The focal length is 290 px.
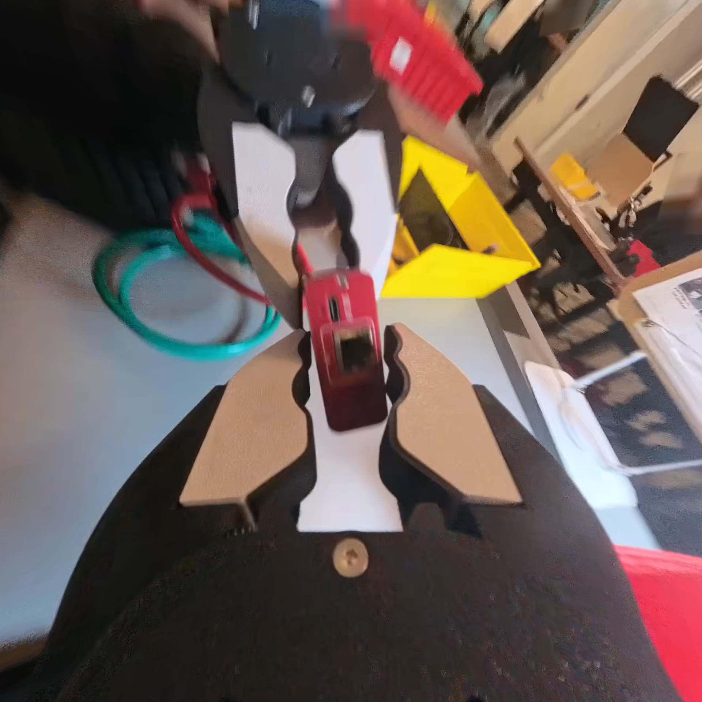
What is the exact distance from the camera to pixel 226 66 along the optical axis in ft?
0.423

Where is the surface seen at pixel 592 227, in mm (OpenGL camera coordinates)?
(1358, 692, -1656)

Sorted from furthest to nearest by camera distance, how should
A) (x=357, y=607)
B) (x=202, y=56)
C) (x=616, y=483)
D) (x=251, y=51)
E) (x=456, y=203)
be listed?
(x=456, y=203)
(x=616, y=483)
(x=202, y=56)
(x=251, y=51)
(x=357, y=607)

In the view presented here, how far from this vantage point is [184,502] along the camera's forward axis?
61 millimetres

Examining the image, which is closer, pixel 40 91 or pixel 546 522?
pixel 546 522

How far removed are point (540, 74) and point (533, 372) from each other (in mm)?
3816

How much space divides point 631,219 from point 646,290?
207.1cm

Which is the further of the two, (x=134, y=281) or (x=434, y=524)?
(x=134, y=281)

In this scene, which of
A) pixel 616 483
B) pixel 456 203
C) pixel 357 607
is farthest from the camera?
pixel 456 203

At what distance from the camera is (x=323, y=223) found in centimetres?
19.7

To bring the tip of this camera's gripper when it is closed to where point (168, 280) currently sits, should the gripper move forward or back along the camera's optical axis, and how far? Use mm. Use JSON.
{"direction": "forward", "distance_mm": 107}

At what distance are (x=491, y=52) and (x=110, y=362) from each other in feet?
13.231

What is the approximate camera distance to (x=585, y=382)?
19.98 inches

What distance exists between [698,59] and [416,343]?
6.153 metres

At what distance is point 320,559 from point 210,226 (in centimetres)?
30.7

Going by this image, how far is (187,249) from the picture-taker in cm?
23.8

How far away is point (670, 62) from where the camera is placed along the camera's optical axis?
134.50 inches

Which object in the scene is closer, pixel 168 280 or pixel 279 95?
pixel 279 95

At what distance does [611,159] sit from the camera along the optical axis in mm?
1640

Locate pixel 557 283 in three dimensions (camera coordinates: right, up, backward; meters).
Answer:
(1.470, 0.481, -2.102)

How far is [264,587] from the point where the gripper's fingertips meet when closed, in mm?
109

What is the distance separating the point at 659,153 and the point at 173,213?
2.202 m

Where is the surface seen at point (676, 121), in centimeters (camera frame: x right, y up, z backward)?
(146.6, 103.0, -132.5)

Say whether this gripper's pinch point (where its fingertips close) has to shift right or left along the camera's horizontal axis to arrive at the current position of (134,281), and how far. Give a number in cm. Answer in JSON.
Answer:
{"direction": "left", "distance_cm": 17.4}

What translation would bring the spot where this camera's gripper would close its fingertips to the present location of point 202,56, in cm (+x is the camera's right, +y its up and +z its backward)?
(-10.4, 19.9, -6.3)

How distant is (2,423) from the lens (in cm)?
16.3

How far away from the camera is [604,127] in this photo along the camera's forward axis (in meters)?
3.953
